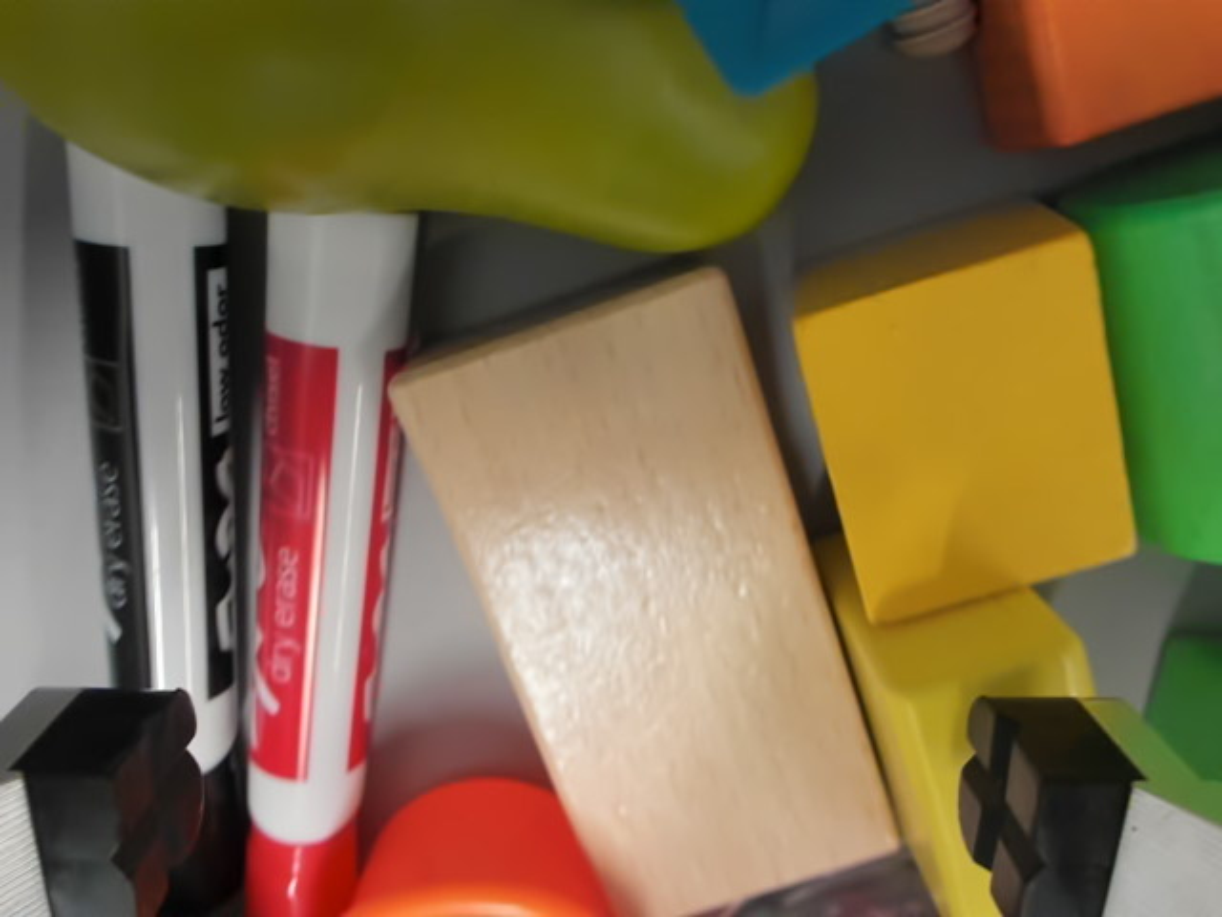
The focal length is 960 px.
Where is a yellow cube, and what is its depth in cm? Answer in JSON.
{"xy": [951, 348], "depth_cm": 10.9}
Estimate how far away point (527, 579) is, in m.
0.129
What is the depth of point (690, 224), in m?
0.109
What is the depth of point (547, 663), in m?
0.132
